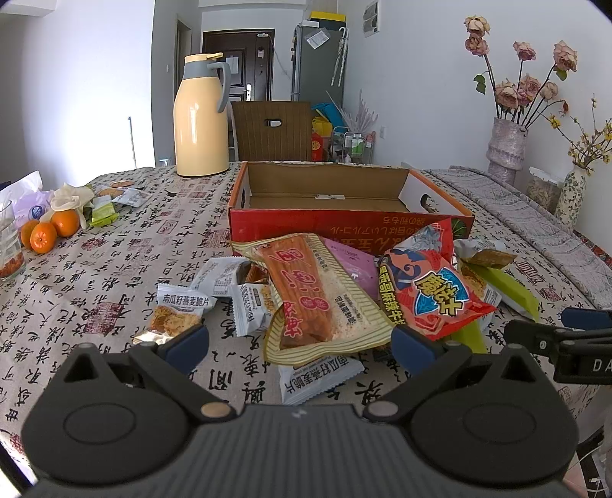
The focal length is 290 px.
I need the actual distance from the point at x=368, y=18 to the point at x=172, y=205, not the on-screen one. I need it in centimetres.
248.8 centimetres

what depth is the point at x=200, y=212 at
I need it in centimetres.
47.0 centimetres

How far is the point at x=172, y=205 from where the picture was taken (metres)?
0.489 metres

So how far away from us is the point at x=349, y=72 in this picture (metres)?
2.529 metres

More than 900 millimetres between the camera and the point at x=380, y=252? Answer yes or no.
no

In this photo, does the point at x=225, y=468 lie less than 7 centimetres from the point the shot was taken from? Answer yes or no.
yes

